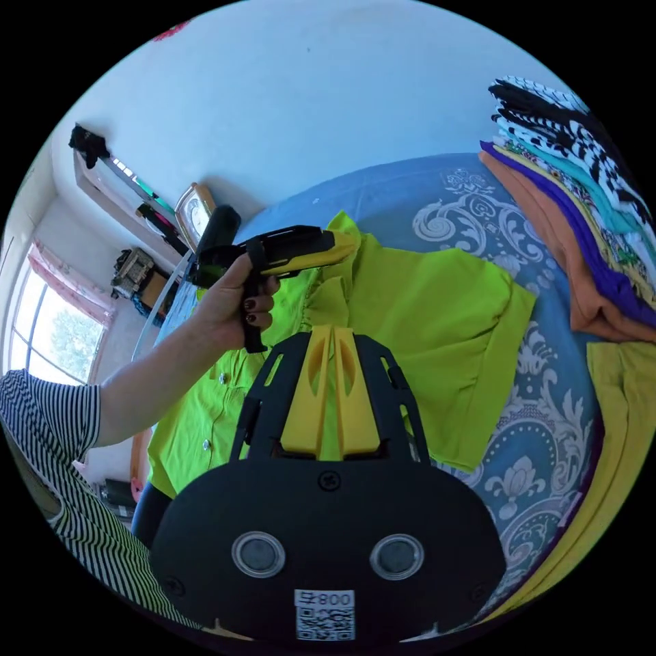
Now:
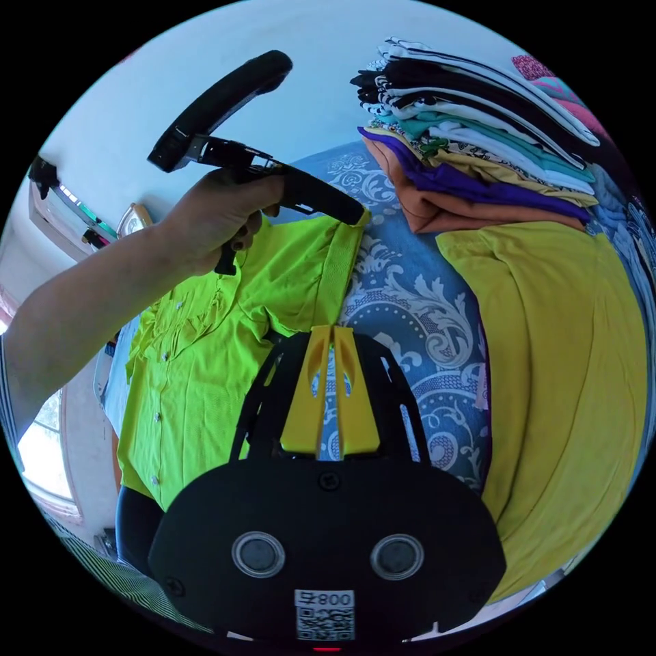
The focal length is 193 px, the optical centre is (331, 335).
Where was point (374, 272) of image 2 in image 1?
[531, 374]
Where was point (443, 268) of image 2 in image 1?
[587, 385]
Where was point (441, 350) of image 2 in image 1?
[559, 478]
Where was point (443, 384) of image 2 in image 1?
[547, 506]
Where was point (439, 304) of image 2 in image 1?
[574, 430]
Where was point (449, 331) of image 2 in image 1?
[571, 459]
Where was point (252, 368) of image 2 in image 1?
hidden
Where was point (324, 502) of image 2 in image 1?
on the gripper
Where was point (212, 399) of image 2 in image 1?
hidden
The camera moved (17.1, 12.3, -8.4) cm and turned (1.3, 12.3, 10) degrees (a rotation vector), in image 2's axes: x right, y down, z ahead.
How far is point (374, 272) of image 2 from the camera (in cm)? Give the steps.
In image 1: (531, 374)
Lens distortion: too large to triangulate
Depth ≈ 32.0 cm
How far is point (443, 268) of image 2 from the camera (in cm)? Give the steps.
In image 1: (587, 385)
Lens distortion: too large to triangulate
Depth ≈ 27.4 cm
